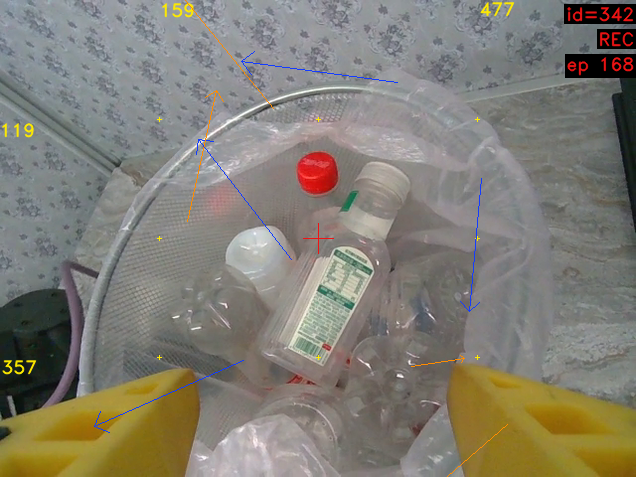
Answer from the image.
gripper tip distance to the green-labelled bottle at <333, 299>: 16.1 cm
